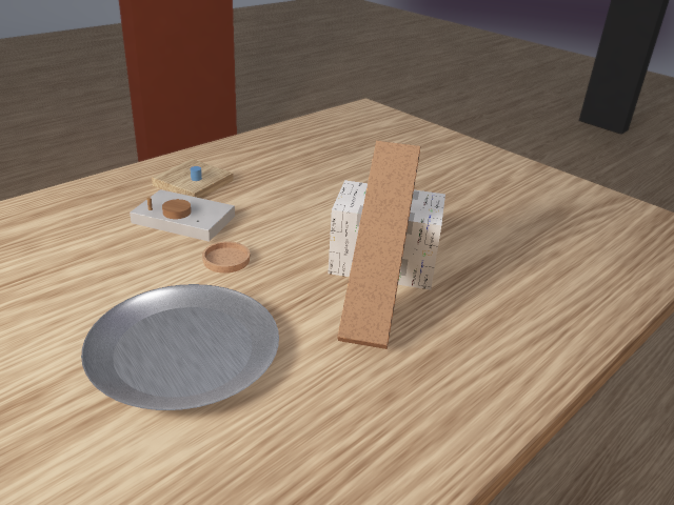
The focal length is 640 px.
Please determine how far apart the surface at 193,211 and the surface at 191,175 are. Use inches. 4 inches
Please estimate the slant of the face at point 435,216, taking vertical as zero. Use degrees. 90 deg
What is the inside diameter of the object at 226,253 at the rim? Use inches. 2 inches
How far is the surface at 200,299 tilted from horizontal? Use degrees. 21 deg
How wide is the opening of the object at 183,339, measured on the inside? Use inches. 7 inches
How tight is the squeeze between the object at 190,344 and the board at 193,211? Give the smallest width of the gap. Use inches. 4 inches
